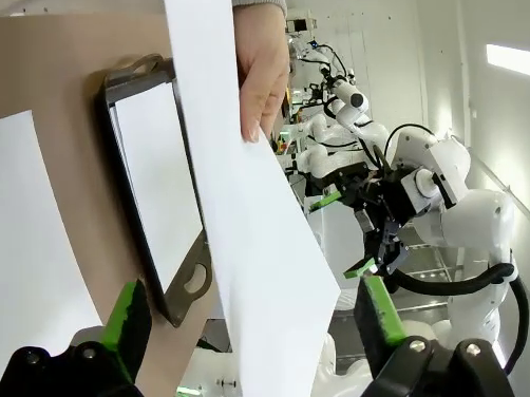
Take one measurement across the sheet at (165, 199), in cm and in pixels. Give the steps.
Physical size ≈ 29.5 cm
Edges: (142, 91), (179, 265)
Size in the image = √((179 - 142)² + (265 - 91)²) = 178 px
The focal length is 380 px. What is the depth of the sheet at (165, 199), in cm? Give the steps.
Depth = focal length × physical size / size in the image = 380 × 29.5 / 178 = 63.0 cm
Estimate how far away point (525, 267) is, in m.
2.306
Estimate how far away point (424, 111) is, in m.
4.786
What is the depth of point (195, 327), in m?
0.685
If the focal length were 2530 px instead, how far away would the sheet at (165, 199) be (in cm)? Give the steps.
Depth = focal length × physical size / size in the image = 2530 × 29.5 / 178 = 419.3 cm
